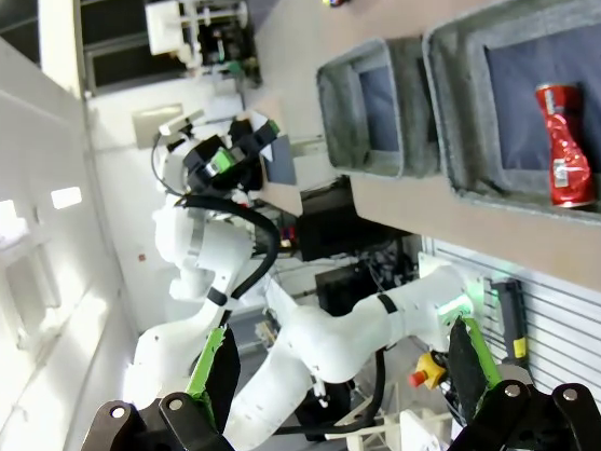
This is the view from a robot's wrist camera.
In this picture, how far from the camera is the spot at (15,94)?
264.7 centimetres
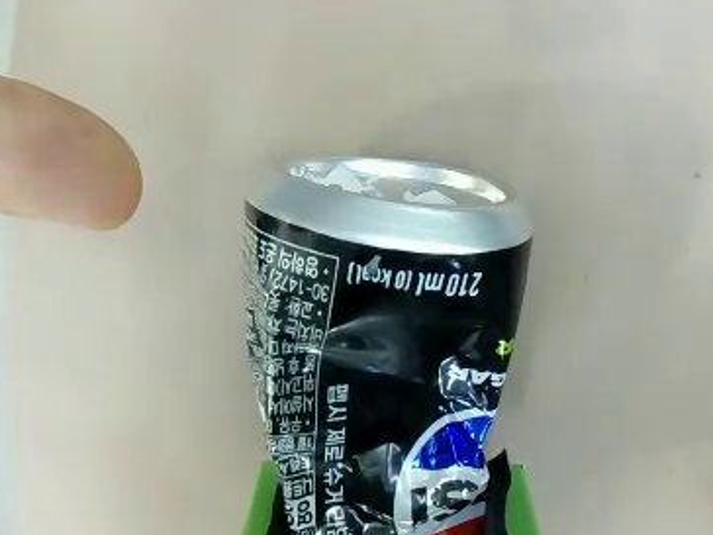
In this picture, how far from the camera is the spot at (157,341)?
17.5 centimetres
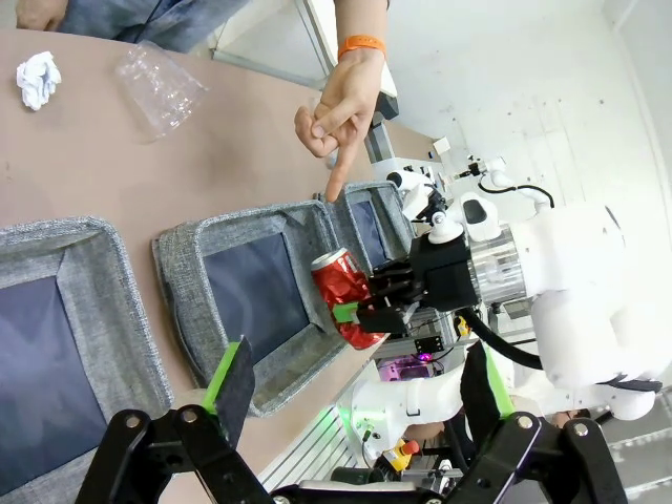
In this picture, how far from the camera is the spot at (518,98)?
301.5 centimetres
